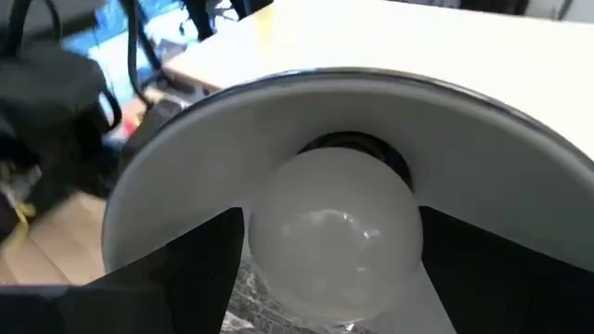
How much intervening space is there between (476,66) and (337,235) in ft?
2.878

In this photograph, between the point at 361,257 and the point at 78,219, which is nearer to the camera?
the point at 361,257

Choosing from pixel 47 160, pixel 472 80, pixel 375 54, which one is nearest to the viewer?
pixel 47 160

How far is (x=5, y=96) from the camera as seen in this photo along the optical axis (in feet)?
0.594

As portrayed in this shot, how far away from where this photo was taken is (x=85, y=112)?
0.208 metres

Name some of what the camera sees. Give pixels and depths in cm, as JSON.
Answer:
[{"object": "lightbulb", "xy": [329, 233], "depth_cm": 7.9}]

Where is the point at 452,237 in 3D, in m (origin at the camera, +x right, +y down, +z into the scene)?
(0.042, 0.019, 0.083)

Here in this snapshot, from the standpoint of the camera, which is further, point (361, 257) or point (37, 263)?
point (37, 263)

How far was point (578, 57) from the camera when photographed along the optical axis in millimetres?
765

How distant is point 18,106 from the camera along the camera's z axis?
0.180 metres

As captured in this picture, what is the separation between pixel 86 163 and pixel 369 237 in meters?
0.248

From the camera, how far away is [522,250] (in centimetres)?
7.0

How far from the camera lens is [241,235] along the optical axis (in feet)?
0.339

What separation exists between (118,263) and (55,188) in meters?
0.192

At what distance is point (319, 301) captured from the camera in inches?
3.17

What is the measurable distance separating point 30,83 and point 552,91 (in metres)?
0.903

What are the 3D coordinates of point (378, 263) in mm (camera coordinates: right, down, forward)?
(20, 25, 78)

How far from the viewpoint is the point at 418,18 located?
102.4cm
